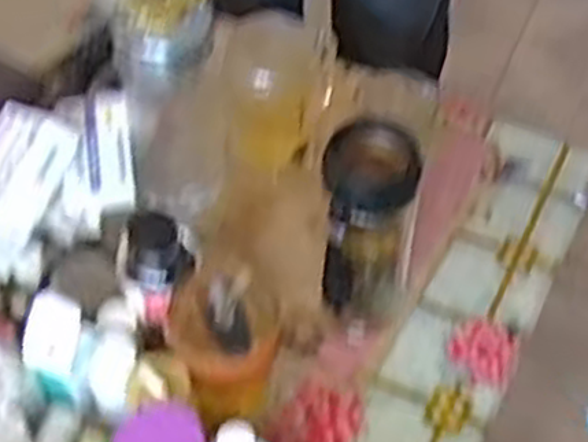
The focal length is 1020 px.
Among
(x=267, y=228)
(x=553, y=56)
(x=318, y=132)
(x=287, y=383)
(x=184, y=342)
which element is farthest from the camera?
(x=553, y=56)

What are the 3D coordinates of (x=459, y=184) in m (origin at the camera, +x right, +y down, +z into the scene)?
(0.166, -0.036, 1.007)

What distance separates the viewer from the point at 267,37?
89.7cm

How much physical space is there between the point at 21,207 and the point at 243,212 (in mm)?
194

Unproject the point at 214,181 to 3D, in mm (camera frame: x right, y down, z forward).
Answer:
(-72, -36, 942)

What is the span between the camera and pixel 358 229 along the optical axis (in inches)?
29.80

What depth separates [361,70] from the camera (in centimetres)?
106.6

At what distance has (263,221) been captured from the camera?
0.935 metres

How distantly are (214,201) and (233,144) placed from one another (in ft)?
0.180

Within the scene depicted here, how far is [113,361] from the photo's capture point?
79.2 centimetres

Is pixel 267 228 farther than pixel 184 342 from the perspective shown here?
Yes

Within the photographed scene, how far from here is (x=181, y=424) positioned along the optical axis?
733mm

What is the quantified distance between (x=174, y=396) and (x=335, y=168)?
0.203 m

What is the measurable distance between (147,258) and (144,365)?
0.088 metres

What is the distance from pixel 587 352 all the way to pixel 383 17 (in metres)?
0.568

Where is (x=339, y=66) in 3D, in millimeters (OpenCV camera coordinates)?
(48, -162, 1068)

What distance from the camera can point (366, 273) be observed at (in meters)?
0.827

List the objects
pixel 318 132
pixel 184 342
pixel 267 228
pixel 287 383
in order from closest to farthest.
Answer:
pixel 184 342
pixel 287 383
pixel 267 228
pixel 318 132

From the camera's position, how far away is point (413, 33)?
1.257 meters

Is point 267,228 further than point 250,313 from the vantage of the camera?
Yes

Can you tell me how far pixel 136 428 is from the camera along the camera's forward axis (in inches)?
28.72

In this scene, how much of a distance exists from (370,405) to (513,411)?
2.095 feet

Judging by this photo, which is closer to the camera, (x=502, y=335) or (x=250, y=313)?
(x=250, y=313)
